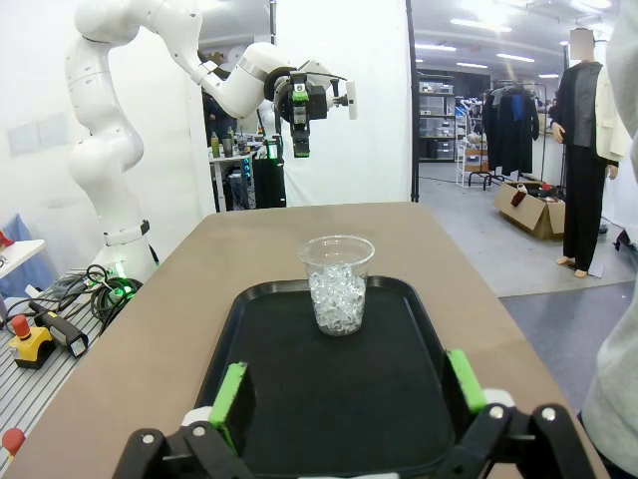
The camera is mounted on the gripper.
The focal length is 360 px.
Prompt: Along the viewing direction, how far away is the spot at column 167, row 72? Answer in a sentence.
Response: That's 1.62 metres.

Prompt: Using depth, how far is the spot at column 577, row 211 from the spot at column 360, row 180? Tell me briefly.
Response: Approximately 1.56 metres.

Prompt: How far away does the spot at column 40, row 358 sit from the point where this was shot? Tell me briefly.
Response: 0.56 metres or so.

